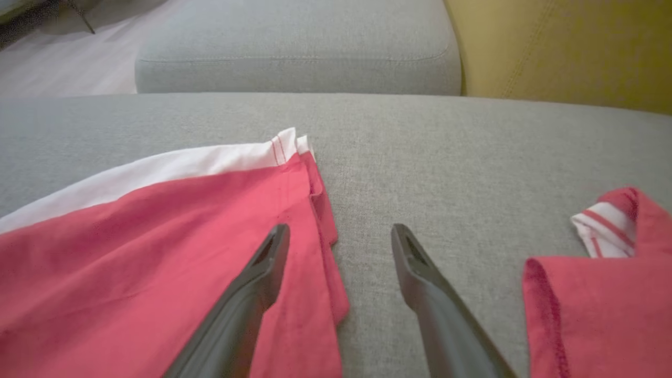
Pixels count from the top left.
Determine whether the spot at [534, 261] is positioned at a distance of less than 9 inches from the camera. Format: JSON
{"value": true}
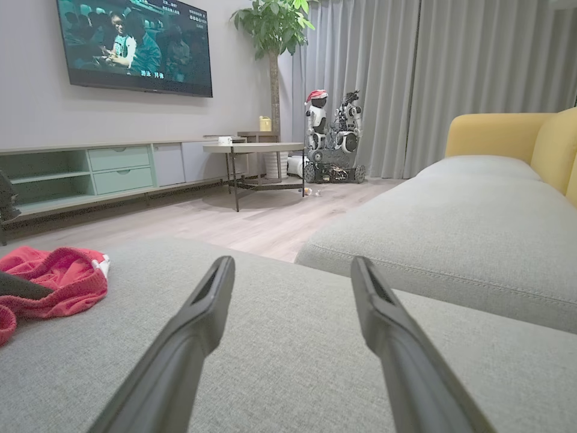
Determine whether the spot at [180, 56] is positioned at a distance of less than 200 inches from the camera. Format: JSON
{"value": true}
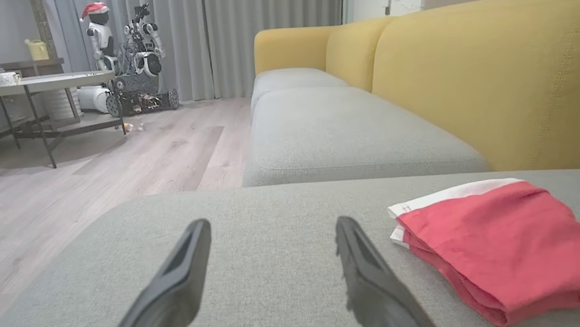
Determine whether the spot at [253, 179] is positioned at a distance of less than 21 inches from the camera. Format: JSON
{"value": false}
